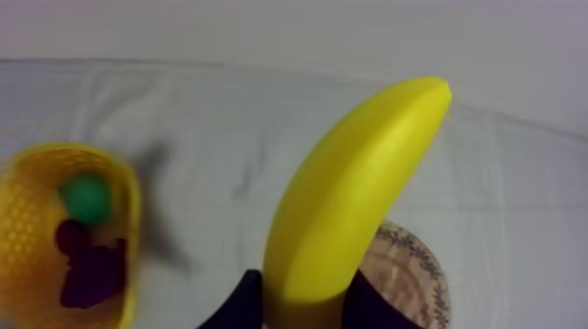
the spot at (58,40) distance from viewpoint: 429 millimeters
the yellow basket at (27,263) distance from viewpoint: 324 millimeters
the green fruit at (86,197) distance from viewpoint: 368 millimeters
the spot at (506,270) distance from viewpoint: 554 millimeters
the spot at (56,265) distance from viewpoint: 359 millimeters
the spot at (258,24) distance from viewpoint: 442 millimeters
